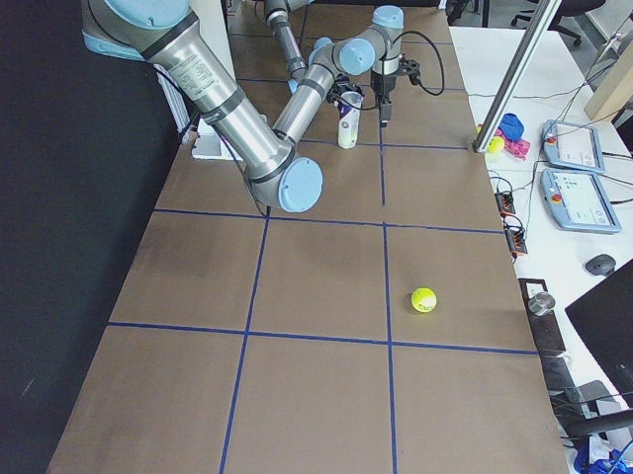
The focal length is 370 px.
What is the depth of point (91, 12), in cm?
60.4
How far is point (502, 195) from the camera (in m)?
1.379
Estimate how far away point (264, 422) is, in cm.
89.4
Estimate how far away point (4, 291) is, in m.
0.774
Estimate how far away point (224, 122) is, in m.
0.683
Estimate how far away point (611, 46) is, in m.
2.536
